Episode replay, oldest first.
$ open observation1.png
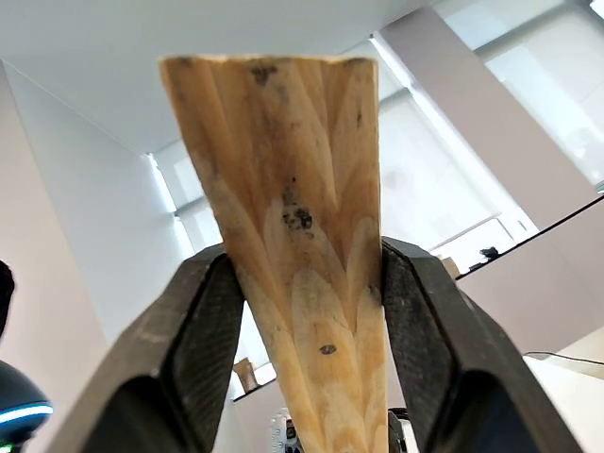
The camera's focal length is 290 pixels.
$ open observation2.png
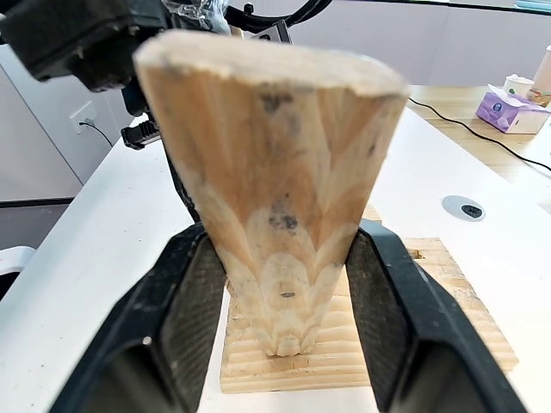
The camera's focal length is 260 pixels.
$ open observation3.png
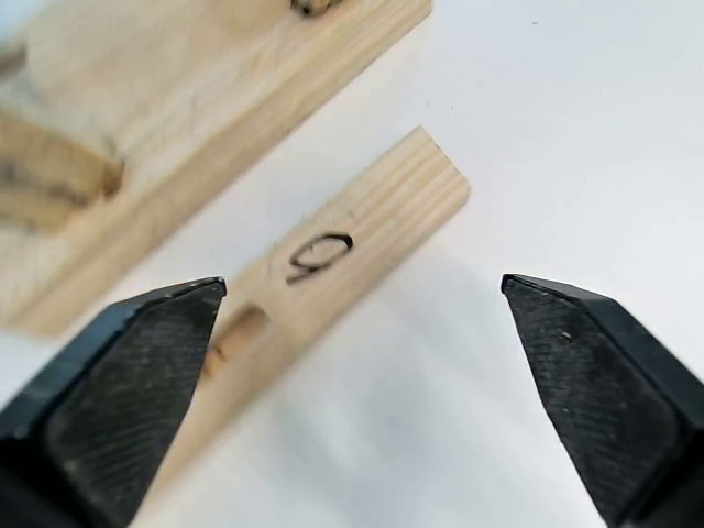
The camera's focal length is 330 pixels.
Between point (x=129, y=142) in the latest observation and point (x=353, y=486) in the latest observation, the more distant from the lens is point (x=129, y=142) in the latest observation.
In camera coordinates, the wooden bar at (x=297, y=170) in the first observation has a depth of 6.6cm.
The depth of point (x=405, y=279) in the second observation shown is 6.0cm.
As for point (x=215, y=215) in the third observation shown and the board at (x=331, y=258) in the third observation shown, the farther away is point (x=215, y=215) in the third observation shown.
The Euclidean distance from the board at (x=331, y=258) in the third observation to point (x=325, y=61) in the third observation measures 10.9cm.
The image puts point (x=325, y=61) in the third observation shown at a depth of 16.9cm.
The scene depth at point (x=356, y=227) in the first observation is 7.3cm.
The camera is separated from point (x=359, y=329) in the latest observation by 13.9cm.
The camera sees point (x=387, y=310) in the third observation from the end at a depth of 8.4cm.
